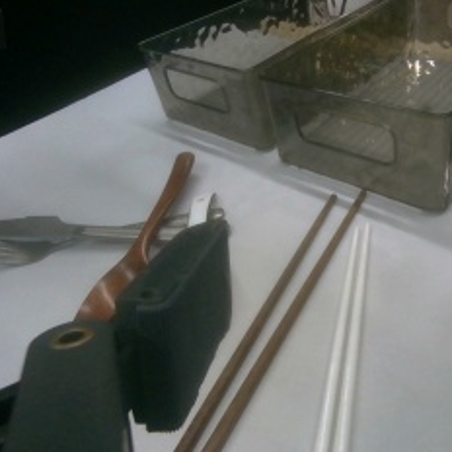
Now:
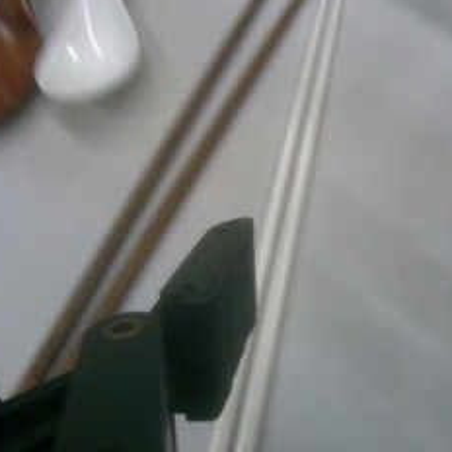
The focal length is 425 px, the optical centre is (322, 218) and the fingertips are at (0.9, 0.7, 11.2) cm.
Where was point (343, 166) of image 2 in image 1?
[384, 351]
